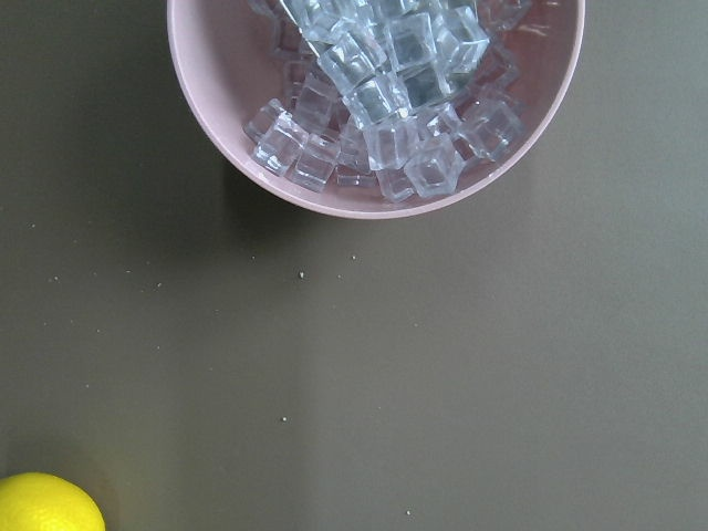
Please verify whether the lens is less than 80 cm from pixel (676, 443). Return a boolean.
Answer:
true
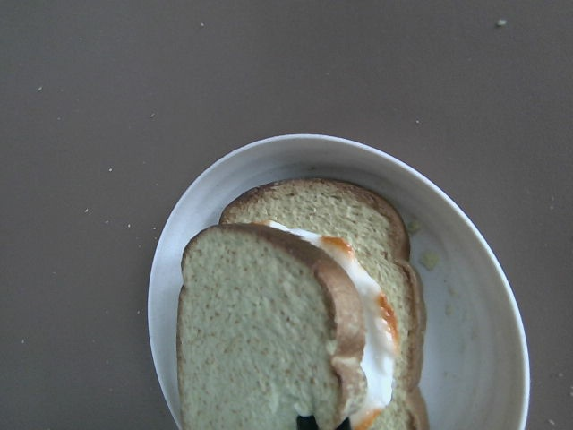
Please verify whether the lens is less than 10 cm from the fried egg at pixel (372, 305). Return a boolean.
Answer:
false
